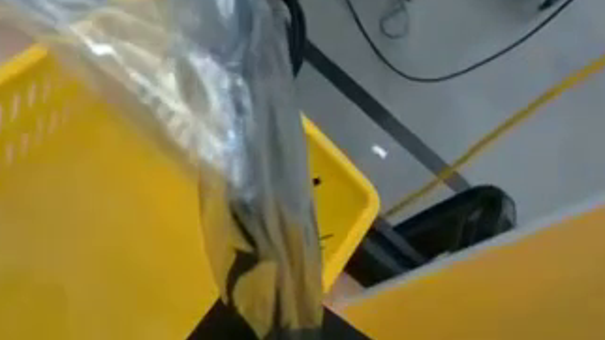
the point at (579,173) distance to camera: 2.189 m
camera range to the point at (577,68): 2.518 m
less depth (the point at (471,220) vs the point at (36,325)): the point at (36,325)
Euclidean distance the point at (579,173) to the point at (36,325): 2.233 m
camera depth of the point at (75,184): 0.216 m
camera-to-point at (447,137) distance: 1.868 m
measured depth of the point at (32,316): 0.187 m
